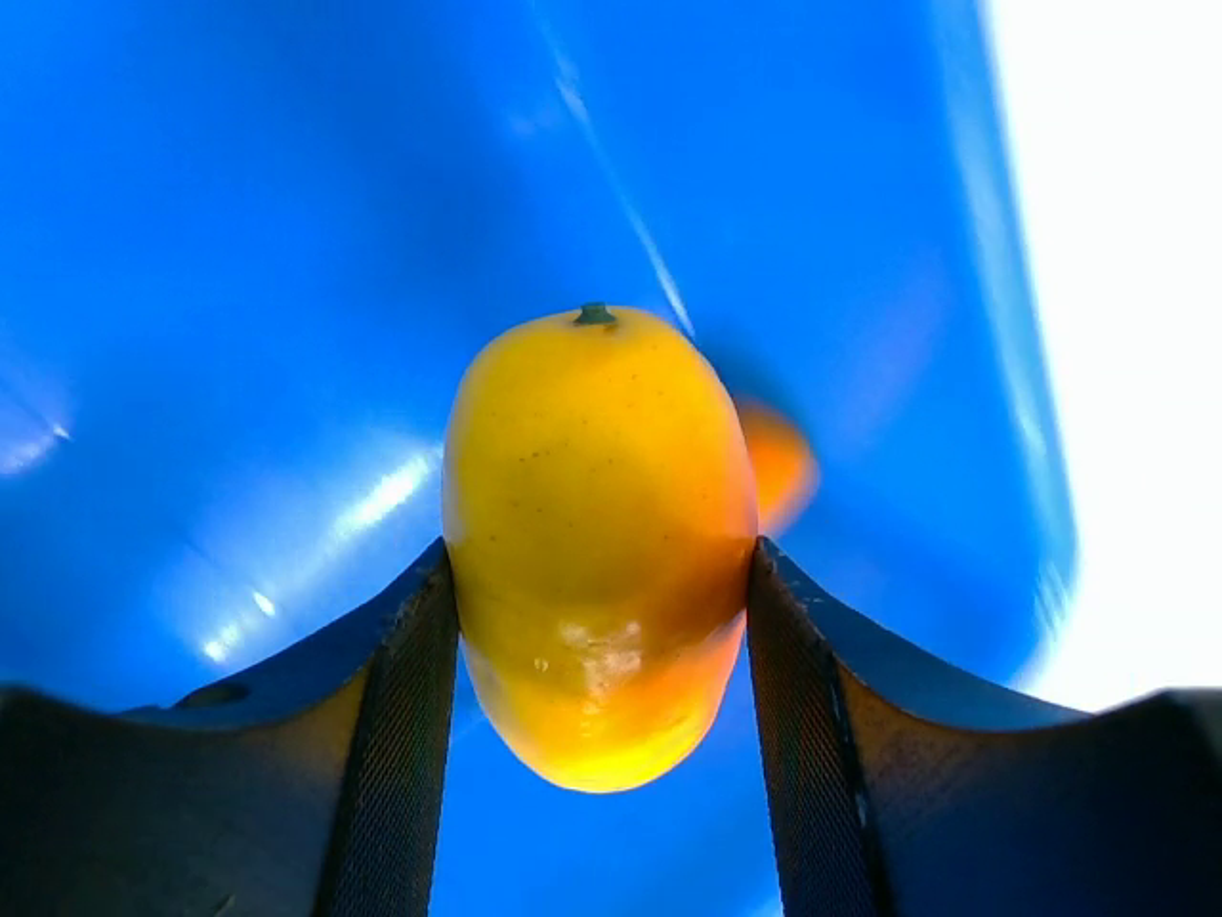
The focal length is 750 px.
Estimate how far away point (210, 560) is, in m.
0.230
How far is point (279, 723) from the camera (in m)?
0.062
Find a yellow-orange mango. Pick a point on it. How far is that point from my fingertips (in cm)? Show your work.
Where the fingertips would meet: pixel (604, 540), depth ≈ 14.9 cm
Yellow-orange mango: pixel (596, 537), depth ≈ 11.2 cm
Forward = object depth − fingertip depth = 11.2 − 14.9 = -3.7 cm
Right of the fingertips ≈ -0.1 cm
Down from the fingertips ≈ -0.5 cm
Straight-line distance = √(forward² + right² + down²) = √((-3.7)² + (-0.1)² + (-0.5)²) = 3.7 cm
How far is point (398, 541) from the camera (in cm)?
25.5
